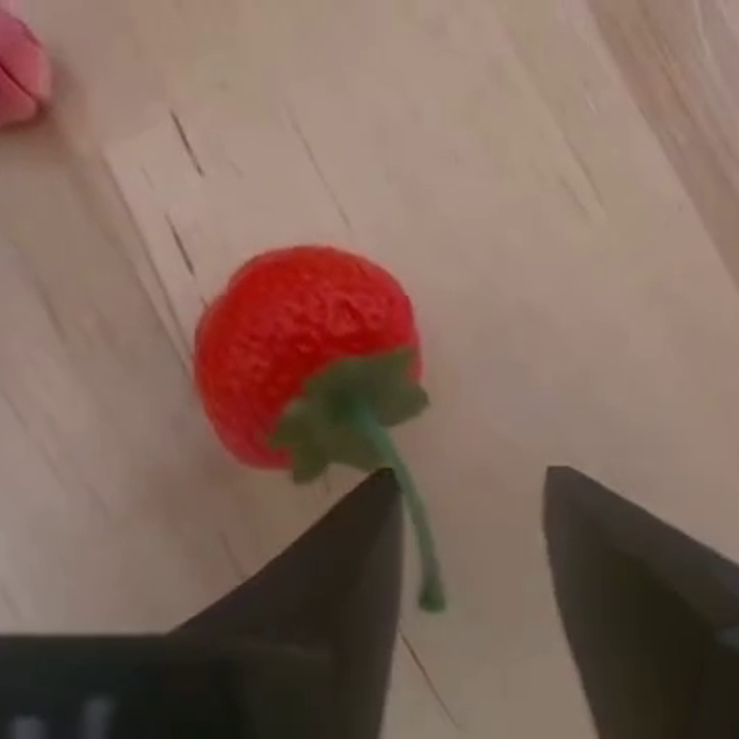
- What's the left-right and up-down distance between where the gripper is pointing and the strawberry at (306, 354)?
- 0.027 m left and 0.023 m up to line up with the strawberry at (306, 354).
